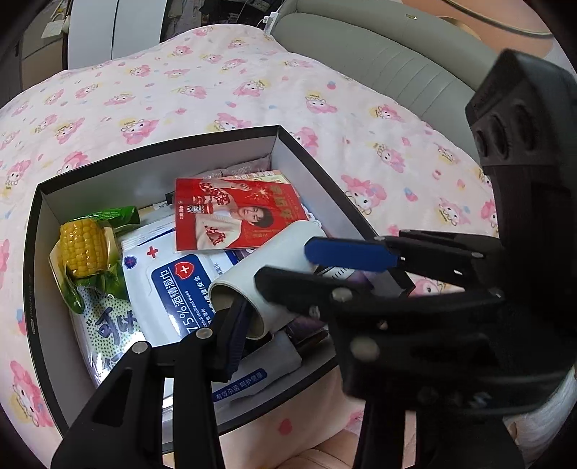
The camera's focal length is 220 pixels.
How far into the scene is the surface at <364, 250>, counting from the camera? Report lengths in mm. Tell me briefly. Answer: Roughly 119 mm.
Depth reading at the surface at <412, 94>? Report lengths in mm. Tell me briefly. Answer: The depth is 508 mm.
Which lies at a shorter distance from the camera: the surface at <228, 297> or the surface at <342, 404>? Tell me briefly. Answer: The surface at <228, 297>, I think.
